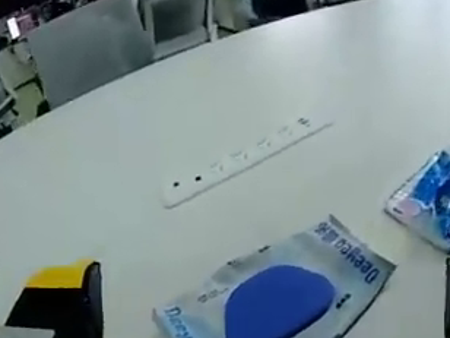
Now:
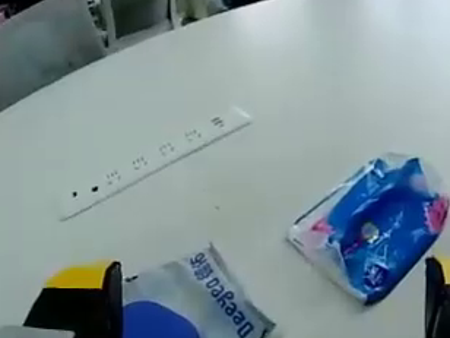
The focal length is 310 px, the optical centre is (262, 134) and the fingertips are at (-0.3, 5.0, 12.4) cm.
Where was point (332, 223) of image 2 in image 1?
[417, 197]
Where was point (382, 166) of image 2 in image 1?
[445, 156]
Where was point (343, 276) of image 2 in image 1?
[433, 232]
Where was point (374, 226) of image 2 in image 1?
[448, 197]
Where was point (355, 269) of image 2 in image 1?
[441, 227]
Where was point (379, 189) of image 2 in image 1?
[448, 172]
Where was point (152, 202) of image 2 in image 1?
[262, 188]
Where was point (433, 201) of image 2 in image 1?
out of view
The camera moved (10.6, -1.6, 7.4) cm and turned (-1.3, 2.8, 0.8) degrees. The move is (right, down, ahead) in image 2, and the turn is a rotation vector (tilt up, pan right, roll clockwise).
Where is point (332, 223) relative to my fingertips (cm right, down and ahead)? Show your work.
Match in image 1: (417, 197)
Lens distortion: too large to triangulate
Depth by eye ≈ 26.6 cm
Right of the camera ≈ 6.3 cm
Down from the camera ≈ 8.0 cm
From the fingertips = (right, down, depth) - fingertips = (6.3, 8.0, 26.6) - (-0.3, 5.0, 12.4) = (6.6, 3.0, 14.2) cm
If I closed now, would that point be between the fingertips? no
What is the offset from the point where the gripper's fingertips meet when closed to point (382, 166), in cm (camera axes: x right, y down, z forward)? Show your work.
Match in image 1: (445, 156)
Lens distortion: too large to triangulate
Depth by eye ≈ 30.7 cm
Right of the camera ≈ 12.5 cm
Down from the camera ≈ 3.3 cm
From the fingertips = (right, down, depth) - fingertips = (12.5, 3.3, 30.7) - (-0.3, 5.0, 12.4) = (12.8, -1.7, 18.3) cm
If I closed now, would that point be between the fingertips? no
